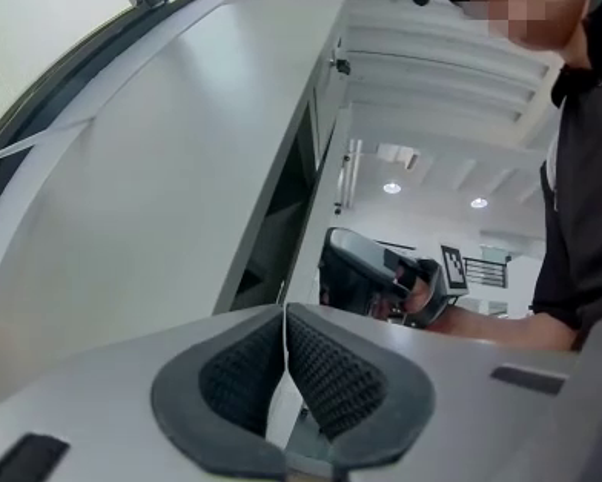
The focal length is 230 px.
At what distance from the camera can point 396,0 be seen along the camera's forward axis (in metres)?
0.96

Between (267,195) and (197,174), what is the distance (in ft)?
0.27

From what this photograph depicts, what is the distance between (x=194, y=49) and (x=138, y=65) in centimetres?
16.8

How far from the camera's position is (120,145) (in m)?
0.27

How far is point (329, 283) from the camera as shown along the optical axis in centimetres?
25.1

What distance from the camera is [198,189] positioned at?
0.720 feet

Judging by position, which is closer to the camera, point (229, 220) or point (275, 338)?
point (275, 338)

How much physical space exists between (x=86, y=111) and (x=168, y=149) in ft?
1.19

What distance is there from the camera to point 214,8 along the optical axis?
1.606 feet

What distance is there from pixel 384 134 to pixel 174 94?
1.96 meters

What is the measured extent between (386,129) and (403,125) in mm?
157

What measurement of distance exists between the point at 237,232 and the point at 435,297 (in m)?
0.21

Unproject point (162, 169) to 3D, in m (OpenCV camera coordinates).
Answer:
(-0.165, -0.080, 0.236)

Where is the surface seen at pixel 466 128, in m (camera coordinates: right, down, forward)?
(1.486, -0.933, 1.661)

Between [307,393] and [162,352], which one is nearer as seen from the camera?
[162,352]

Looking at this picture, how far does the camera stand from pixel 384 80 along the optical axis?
159.0 cm

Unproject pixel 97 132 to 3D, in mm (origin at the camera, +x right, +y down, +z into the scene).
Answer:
(-363, -179, 294)

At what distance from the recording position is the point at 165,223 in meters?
0.21

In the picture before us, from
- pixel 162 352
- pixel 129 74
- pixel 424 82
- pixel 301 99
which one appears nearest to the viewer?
pixel 162 352

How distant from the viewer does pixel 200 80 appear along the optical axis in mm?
301

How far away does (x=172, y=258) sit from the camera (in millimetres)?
195

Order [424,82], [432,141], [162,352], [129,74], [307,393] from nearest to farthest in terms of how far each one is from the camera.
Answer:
[162,352] → [307,393] → [129,74] → [424,82] → [432,141]
